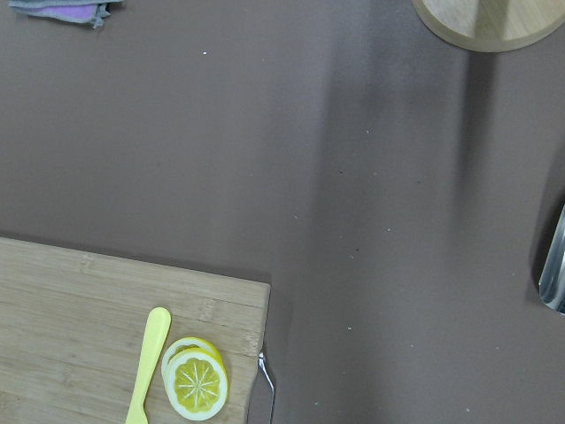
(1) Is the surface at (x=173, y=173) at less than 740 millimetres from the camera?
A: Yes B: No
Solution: A: Yes
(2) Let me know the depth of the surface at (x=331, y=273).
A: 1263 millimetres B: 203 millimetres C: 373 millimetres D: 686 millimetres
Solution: C: 373 millimetres
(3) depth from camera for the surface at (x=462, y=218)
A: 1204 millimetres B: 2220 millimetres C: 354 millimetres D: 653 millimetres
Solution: C: 354 millimetres
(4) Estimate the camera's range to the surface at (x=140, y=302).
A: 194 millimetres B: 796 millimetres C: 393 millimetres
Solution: C: 393 millimetres
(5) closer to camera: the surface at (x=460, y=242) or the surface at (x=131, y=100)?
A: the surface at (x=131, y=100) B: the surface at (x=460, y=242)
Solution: B: the surface at (x=460, y=242)
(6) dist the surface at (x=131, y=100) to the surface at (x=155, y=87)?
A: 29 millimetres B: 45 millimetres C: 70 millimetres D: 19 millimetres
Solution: A: 29 millimetres
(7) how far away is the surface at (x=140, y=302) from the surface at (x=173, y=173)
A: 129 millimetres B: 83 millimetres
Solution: A: 129 millimetres
